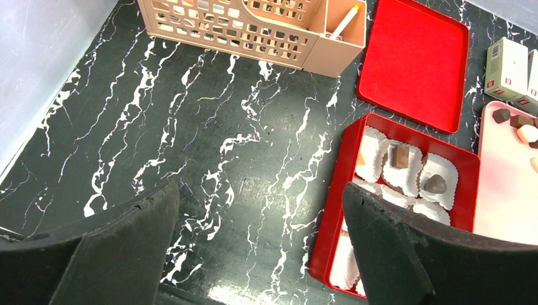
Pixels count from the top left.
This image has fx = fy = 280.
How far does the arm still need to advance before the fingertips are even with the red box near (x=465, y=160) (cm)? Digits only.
18.7

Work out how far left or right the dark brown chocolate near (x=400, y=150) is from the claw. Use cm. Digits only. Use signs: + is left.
-22.3

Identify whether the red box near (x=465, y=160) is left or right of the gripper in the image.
right

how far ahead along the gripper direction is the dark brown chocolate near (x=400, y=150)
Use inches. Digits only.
8.1

